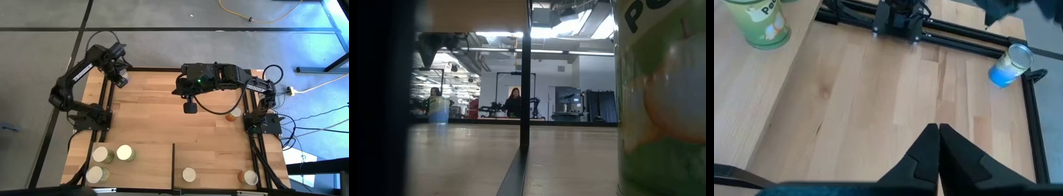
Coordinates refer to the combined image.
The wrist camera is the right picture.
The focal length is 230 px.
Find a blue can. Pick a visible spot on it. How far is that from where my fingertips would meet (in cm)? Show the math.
Where the fingertips would meet: pixel (934, 134), depth ~ 10.9 cm
Blue can: pixel (1009, 66), depth ~ 54.4 cm
Ahead = object depth - fingertip depth = 54.4 - 10.9 = 43.5 cm
Right of the fingertips ~ 22.2 cm
Down from the fingertips ~ -8.7 cm
Distance = sqrt(ahead**2 + right**2 + down**2) = sqrt(43.5**2 + 22.2**2 + (-8.7)**2) = 49.6 cm
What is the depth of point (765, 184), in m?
0.34
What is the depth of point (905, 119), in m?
0.51
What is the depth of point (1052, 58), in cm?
197.7
